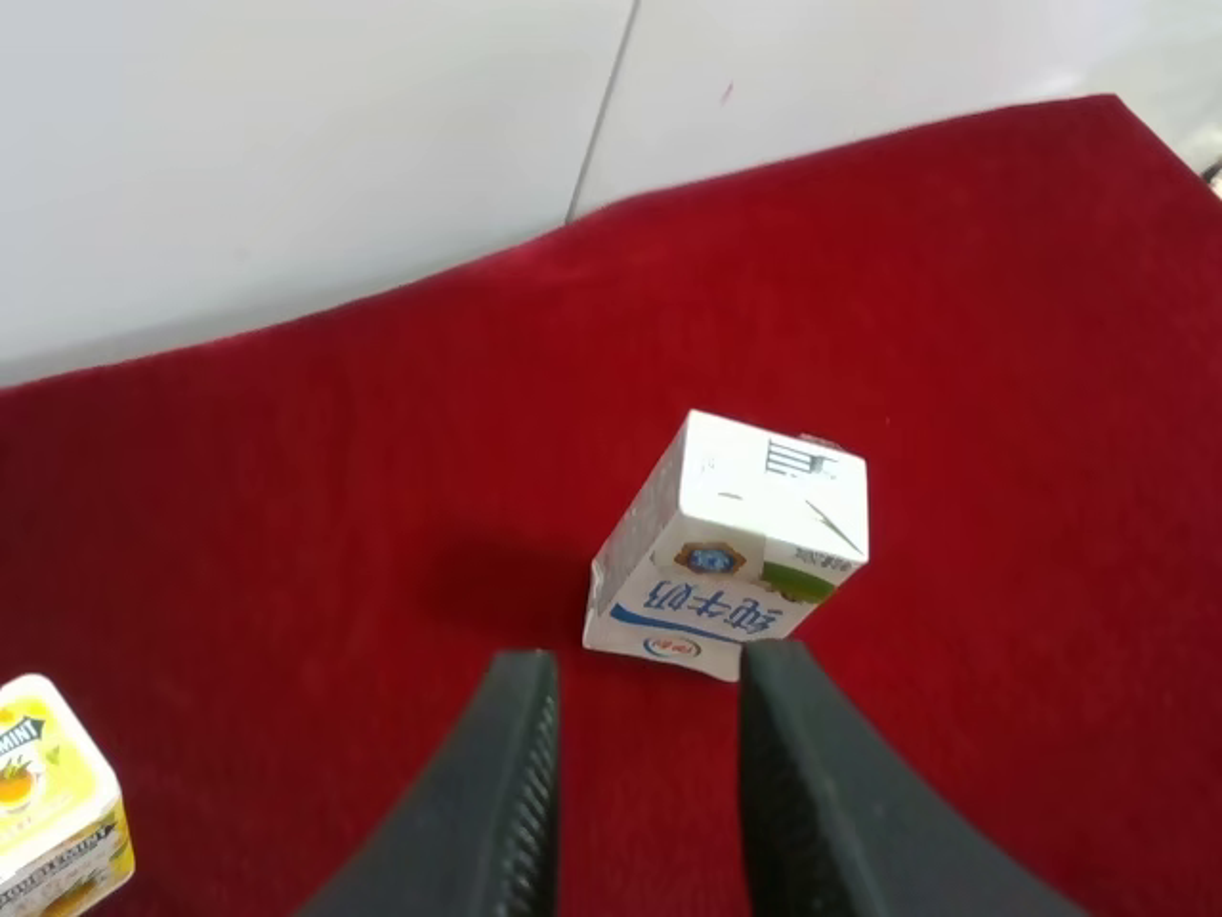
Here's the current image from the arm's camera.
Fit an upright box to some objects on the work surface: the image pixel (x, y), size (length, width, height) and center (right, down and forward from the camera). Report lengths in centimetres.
- white milk carton: [737, 532]; [7.2, 4.2, 10.5]; [3.5, 3.6, 41.1] cm

